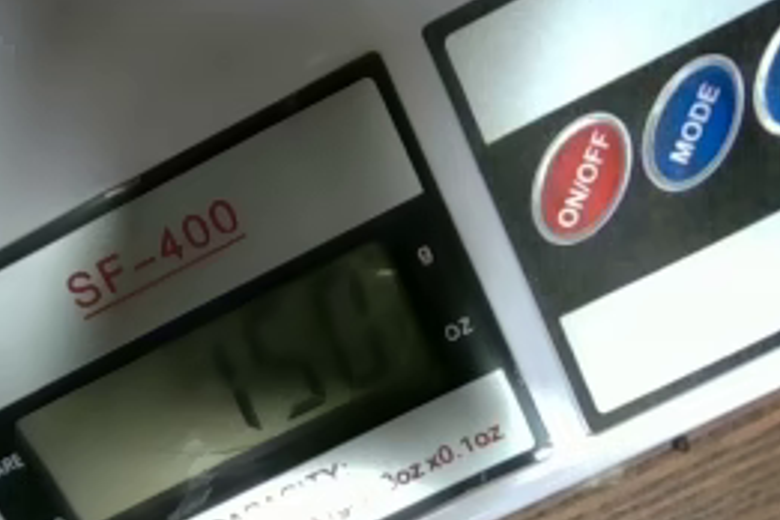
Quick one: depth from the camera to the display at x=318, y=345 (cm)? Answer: 12 centimeters.
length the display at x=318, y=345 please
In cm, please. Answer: 5 centimeters.
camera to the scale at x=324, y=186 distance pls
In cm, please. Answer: 12 centimeters.
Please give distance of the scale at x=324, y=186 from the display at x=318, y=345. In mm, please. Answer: 20 millimeters.
